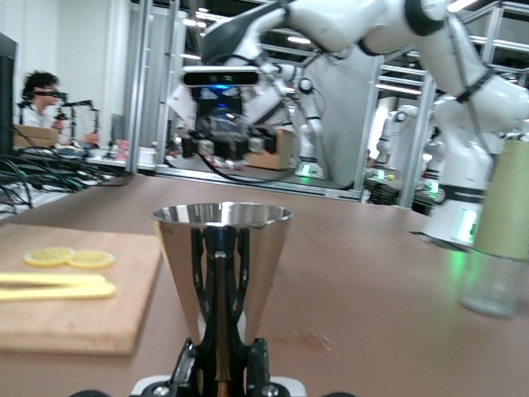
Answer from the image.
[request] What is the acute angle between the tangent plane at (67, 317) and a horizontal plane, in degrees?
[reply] 2°
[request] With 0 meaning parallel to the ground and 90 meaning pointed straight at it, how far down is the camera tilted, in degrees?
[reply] 7°
